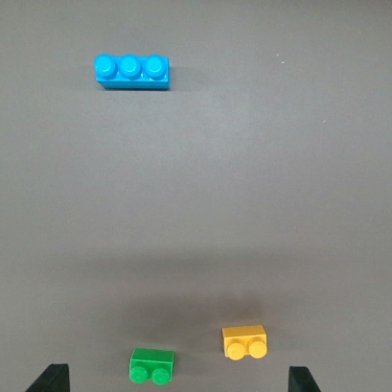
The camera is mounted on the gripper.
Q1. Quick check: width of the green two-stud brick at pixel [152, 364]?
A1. Approximately 6 cm.

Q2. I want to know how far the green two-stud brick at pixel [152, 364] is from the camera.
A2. Approximately 54 cm.

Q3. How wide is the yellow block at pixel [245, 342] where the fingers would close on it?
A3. Approximately 6 cm.

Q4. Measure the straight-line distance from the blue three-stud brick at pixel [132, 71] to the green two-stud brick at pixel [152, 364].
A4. Approximately 40 cm.

